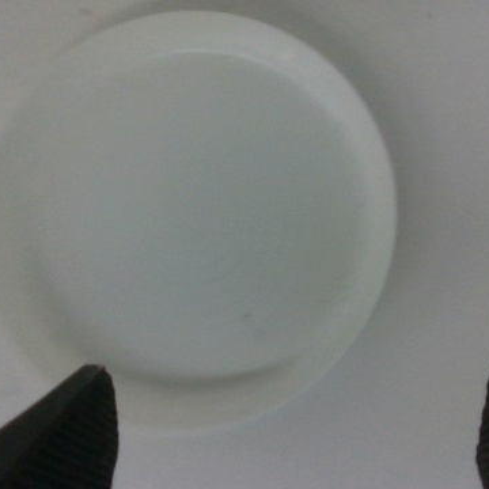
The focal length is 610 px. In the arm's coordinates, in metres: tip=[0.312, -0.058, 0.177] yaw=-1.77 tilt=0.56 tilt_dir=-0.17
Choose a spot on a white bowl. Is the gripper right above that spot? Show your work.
White bowl: pixel (189, 223)
Spot straight below the gripper: (287, 392)
Error right in the picture ≈ -0.045 m
Error up in the picture ≈ 0.078 m
Picture right, in the arm's axes = (cos(yaw), sin(yaw)) = (cos(-1.77), sin(-1.77)) = (-0.198, -0.980)
Picture up, in the arm's axes = (-sin(yaw), cos(yaw)) = (0.980, -0.198)
Move = error right × picture right + error up × picture up = -0.045 × (-0.198, -0.980) + 0.078 × (0.980, -0.198) = (0.085, 0.029) m
New position = tip + move = (0.312, -0.058) + (0.085, 0.029) = (0.397, -0.029) m
Distance to move = √(0.085² + 0.029²) = 0.090 m
Lined up (within 0.02 m)? 0.090 ≥ 0.02, so no
